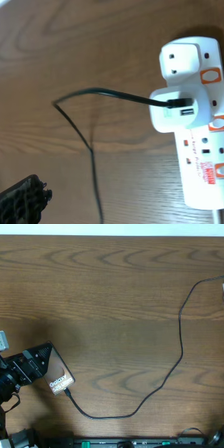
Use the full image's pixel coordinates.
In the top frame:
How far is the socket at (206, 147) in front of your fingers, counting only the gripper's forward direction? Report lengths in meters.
0.126 meters.
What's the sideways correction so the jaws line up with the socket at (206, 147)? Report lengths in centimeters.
8.1 centimeters right.
